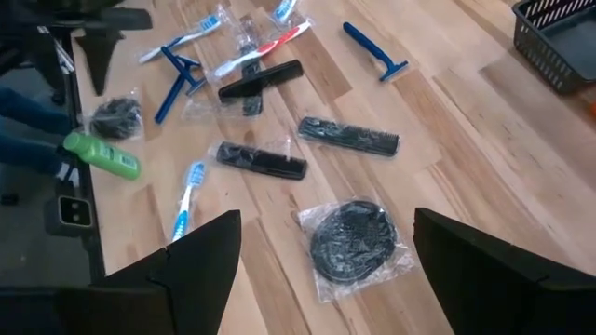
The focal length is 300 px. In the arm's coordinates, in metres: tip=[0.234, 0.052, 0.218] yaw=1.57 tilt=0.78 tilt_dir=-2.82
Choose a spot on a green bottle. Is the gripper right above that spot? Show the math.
Green bottle: at (104, 156)
Spot straight below the gripper: (380, 261)
Error right in the image: about -0.327 m
Error up in the image: about 0.129 m
Image right, in the arm's axes = (cos(yaw), sin(yaw)) = (cos(1.57), sin(1.57)) = (0.001, 1.000)
Image up, in the arm's axes = (-sin(yaw), cos(yaw)) = (-1.000, 0.001)
Move = error right * image right + error up * image up = -0.327 * (0.001, 1.000) + 0.129 * (-1.000, 0.001) = (-0.129, -0.327) m
New position = tip + move = (0.234, 0.052) + (-0.129, -0.327) = (0.105, -0.275) m
Distance to move = sqrt((-0.129)^2 + (-0.327)^2) = 0.352 m
Lined up (within 0.02 m)? 0.352 >= 0.02, so no
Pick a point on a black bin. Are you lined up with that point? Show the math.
Black bin: at (555, 24)
Spot straight below the gripper: (380, 261)
Error right in the image: about 0.224 m
Error up in the image: about 0.260 m
Image right, in the arm's axes = (cos(yaw), sin(yaw)) = (cos(1.57), sin(1.57)) = (0.001, 1.000)
Image up, in the arm's axes = (-sin(yaw), cos(yaw)) = (-1.000, 0.001)
Move = error right * image right + error up * image up = 0.224 * (0.001, 1.000) + 0.260 * (-1.000, 0.001) = (-0.260, 0.224) m
New position = tip + move = (0.234, 0.052) + (-0.260, 0.224) = (-0.026, 0.276) m
Distance to move = sqrt((-0.260)^2 + 0.224^2) = 0.343 m
Lined up (within 0.02 m)? 0.343 >= 0.02, so no
